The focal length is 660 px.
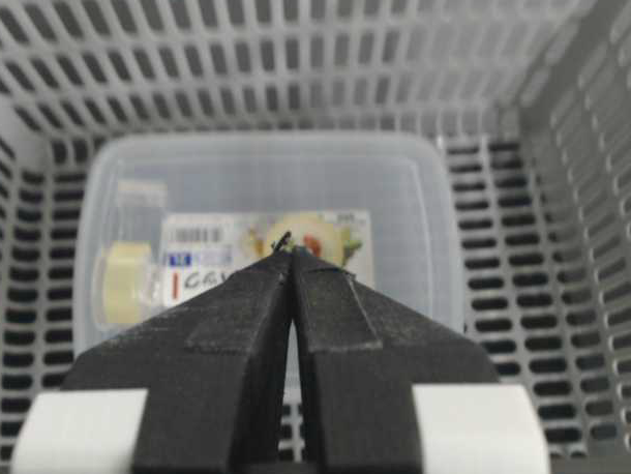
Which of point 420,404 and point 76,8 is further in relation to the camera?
point 76,8

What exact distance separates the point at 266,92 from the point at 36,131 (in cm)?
16.5

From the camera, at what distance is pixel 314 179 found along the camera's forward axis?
1.249ft

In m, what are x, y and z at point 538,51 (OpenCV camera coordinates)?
(0.145, -0.121, 0.429)

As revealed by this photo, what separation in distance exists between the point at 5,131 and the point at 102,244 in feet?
0.487

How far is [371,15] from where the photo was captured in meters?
0.393

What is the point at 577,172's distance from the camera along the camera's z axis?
0.430 meters

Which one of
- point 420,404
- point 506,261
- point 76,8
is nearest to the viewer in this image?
point 420,404

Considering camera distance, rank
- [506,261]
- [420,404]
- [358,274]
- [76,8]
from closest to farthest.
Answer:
[420,404], [358,274], [76,8], [506,261]

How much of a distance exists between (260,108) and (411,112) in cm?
10.9

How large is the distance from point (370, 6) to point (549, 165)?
172mm

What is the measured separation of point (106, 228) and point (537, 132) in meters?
0.306

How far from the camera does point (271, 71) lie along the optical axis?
1.413 ft

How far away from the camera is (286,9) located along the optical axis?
385 millimetres

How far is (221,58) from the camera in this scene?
41.8 cm

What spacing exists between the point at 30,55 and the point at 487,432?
15.38 inches

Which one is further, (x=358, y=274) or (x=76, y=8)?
(x=76, y=8)

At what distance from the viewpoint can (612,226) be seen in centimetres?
39.9

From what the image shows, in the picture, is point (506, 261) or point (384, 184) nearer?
point (384, 184)

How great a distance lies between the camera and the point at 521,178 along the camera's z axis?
1.545 ft

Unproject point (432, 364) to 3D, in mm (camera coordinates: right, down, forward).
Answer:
(16, 18, 92)

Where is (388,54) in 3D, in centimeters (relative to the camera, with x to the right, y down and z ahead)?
(4.7, -11.8, 42.4)

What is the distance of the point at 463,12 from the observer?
0.394 meters
